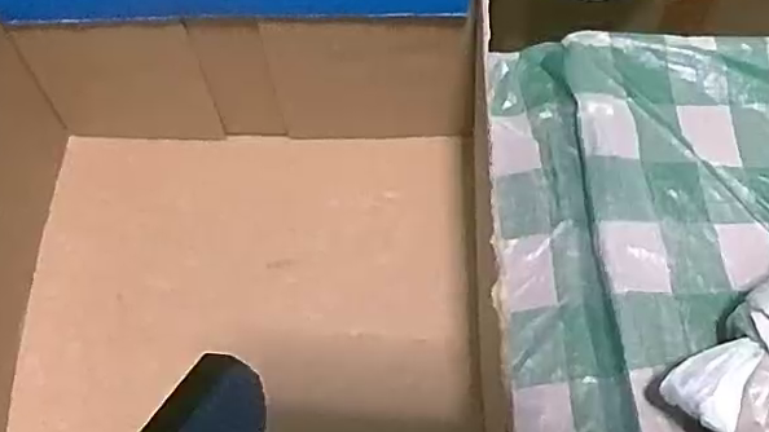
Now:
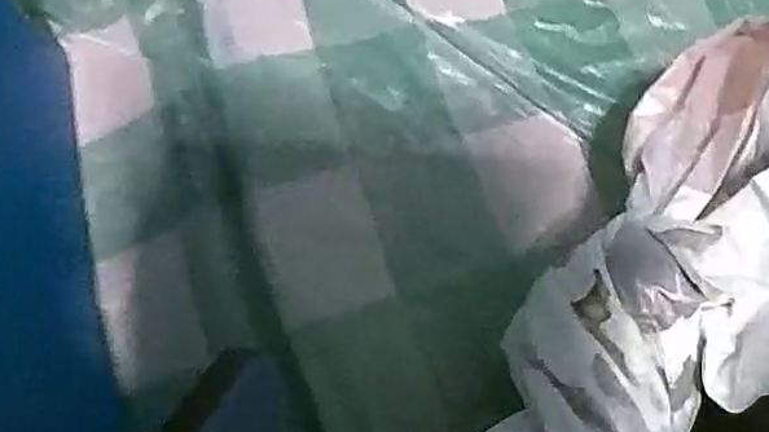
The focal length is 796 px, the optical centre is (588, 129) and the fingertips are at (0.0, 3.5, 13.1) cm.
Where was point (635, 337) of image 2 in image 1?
out of view
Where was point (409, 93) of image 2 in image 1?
[688, 196]
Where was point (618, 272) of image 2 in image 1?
out of view
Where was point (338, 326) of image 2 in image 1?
[638, 299]
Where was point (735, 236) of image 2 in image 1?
out of view
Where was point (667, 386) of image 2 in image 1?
out of view
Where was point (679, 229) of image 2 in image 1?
out of view
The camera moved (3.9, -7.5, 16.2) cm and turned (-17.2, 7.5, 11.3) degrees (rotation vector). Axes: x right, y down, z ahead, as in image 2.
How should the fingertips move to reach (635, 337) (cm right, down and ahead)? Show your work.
Same point in image 1: out of view, so can't triangulate
Estimated depth ≈ 14.5 cm
Right of the camera = (x − centre x) × depth / focal length = (635 − 588) × 14.5 / 796 = 0.9 cm
Down from the camera = (y − centre y) × depth / focal length = (337 − 129) × 14.5 / 796 = 3.8 cm
From the fingertips = (right, down, depth) − fingertips = (0.9, 3.8, 14.5) − (0.0, 3.5, 13.1) = (0.9, 0.3, 1.4) cm
Between the fingers? maybe
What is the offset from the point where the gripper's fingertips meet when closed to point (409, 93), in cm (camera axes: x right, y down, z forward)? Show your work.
Same point in image 1: (688, 196)
Lens distortion: small
Corrected for the turn = (688, 196) rotated by (17.2, -7.5, -11.3) degrees = (572, -55)
Shift in x = 572 − 409 = 163 px
Pixels from centre = 572 − 588 = -16 px
Depth = (focal length × move right − pixels from centre × move ahead) / shift = (796 × 3.9 − (-16) × 16.2) / 163 = (3104.4 − (-259.2)) / 163 = 3363.6 / 163 = 20.6 cm
Right of the camera = (x − centre x) × depth / focal length = (409 − 588) × 20.6 / 796 = -4.6 cm
Down from the camera = (y − centre y) × depth / focal length = (93 − 129) × 20.6 / 796 = -0.9 cm
From the fingertips = (right, down, depth) − fingertips = (-4.6, -0.9, 20.6) − (0.0, 3.5, 13.1) = (-4.6, -4.4, 7.5) cm
Between the fingers? no
